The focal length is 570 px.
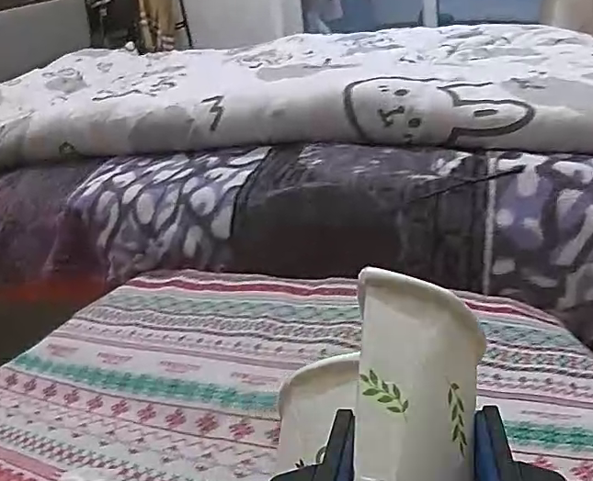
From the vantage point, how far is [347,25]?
2605 mm

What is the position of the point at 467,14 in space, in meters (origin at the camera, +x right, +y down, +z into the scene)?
(0.731, -1.050, 2.363)

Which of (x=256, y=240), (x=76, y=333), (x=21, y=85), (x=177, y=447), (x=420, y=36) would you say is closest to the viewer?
(x=177, y=447)

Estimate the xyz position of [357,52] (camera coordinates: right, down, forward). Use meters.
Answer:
(0.126, -0.433, 1.255)

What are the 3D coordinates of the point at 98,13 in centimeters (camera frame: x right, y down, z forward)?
(-92.3, -100.9, 229.7)

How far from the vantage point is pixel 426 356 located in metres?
0.10

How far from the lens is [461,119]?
0.58 m

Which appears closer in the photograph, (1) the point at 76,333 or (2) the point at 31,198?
(1) the point at 76,333

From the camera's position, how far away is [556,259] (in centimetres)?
47.7

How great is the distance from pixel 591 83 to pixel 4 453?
2.443 feet

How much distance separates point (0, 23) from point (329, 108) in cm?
184.4

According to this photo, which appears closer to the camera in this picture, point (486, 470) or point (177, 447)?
point (486, 470)

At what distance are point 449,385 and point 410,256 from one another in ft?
1.43

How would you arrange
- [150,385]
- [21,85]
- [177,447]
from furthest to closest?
[21,85]
[150,385]
[177,447]

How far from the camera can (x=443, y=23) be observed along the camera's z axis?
2.42 meters

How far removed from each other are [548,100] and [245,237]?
0.36m

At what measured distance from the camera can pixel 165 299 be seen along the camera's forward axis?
22.40 inches

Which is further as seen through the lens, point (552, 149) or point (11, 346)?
point (11, 346)

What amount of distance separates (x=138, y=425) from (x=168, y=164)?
0.40 metres

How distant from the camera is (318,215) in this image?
1.858ft

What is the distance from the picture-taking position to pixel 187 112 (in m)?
0.74

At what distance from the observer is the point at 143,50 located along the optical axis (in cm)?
247.0

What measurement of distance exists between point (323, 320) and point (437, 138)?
0.25m
